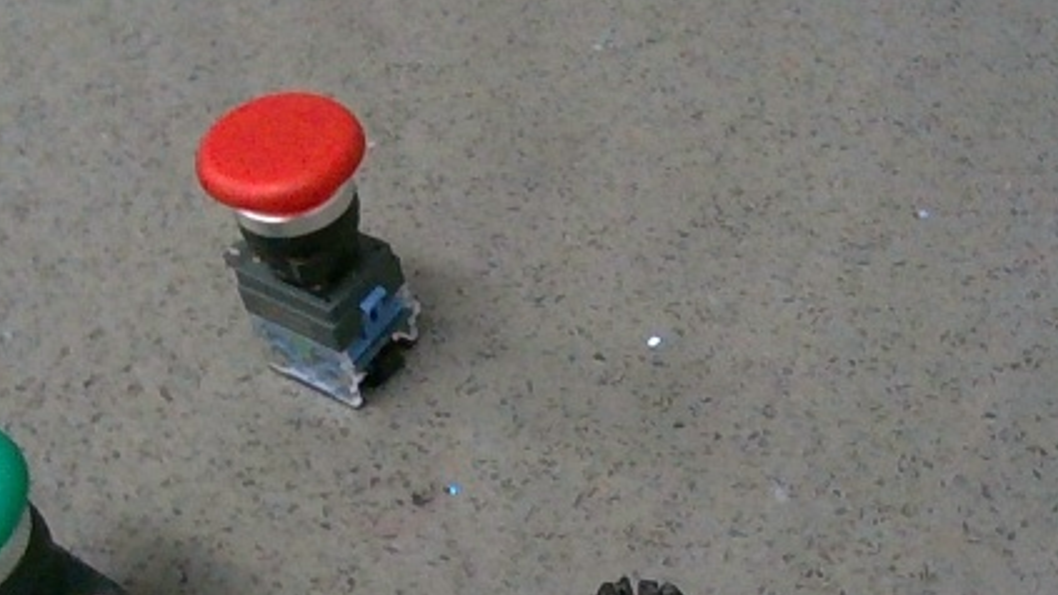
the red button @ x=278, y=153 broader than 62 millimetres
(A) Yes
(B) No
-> B
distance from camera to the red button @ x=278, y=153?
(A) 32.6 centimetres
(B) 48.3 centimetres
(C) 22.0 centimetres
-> C
